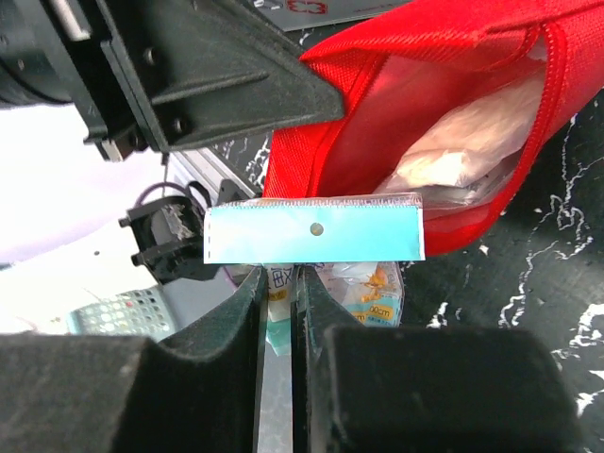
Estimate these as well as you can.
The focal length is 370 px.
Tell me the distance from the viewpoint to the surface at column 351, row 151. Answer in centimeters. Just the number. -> 18.2
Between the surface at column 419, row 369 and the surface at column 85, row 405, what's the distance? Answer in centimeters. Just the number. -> 2.8
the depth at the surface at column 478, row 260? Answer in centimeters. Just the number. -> 26.1
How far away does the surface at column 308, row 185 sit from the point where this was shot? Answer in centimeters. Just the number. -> 18.8
